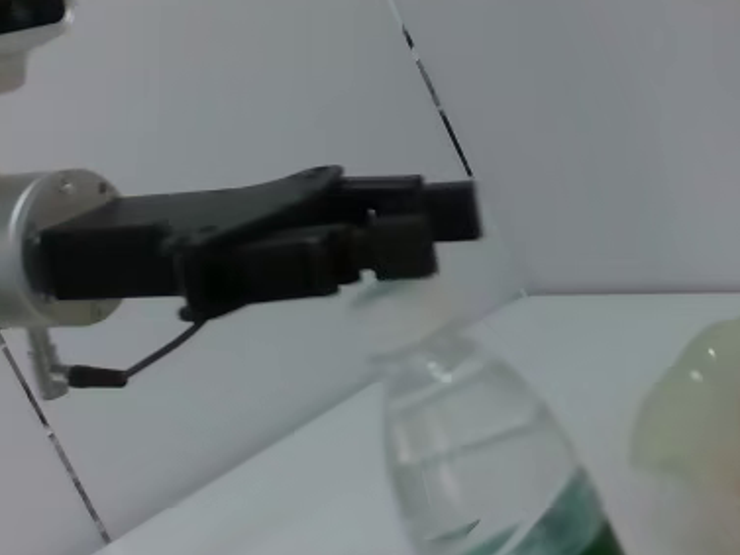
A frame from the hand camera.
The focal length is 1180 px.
Prompt: So how far away from us is pixel x=309, y=534 in this picture? Answer in a sentence.
Response: Pixel x=309, y=534 has a depth from the camera of 738 millimeters.

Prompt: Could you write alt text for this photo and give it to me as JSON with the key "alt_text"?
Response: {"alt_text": "A black robot gripper at the top of a tilted clear bottle with some green near its lower part, against a pale background"}

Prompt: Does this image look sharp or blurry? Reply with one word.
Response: Blurry

Prompt: Are the camera and the bottle @ x=525, y=542 less than 590 millimeters apart?
Response: Yes

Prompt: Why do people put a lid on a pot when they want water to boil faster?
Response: The lid traps heat and steam, so the water warms up more quickly.

Prompt: If I'm looking through this camera, how far away is pixel x=554, y=102? Answer in a sentence.
Response: Pixel x=554, y=102 lies at roughly 866 millimeters from the camera.

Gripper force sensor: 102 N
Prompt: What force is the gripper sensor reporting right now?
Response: 102 N

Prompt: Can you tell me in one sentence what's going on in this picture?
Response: A black robotic gripper on a silver arm is positioned at the top of a clear bottle, with a pale rounded object at the right edge and white surfaces behind.

